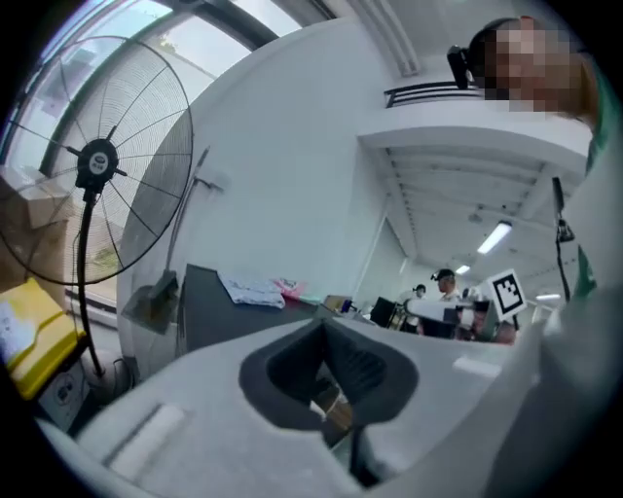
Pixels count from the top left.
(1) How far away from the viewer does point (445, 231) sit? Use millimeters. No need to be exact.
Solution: about 2494 millimetres
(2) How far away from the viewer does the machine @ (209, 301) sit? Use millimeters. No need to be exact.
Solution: about 333 millimetres
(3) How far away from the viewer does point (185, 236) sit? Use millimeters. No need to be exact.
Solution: about 615 millimetres
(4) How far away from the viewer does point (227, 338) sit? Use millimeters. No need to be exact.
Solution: about 243 millimetres
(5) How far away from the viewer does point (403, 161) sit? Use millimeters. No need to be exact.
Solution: about 1612 millimetres
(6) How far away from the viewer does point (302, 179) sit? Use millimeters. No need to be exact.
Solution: about 1019 millimetres
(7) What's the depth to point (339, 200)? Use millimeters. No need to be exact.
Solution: about 1353 millimetres
